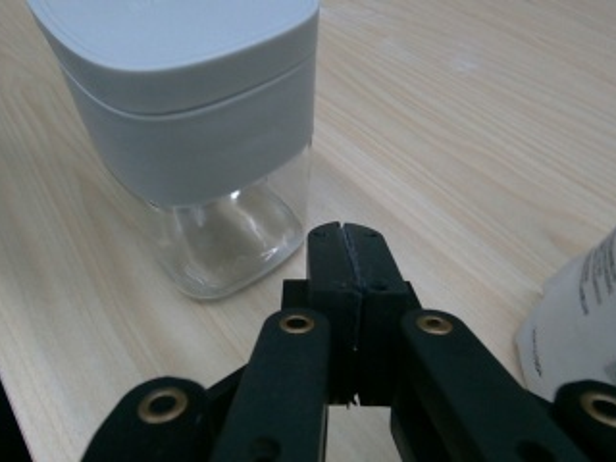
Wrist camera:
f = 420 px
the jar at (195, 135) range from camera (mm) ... 115
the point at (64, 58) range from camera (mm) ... 107
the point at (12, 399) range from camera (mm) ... 159
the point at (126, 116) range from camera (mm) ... 107
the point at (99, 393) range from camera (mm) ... 162
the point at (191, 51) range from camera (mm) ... 102
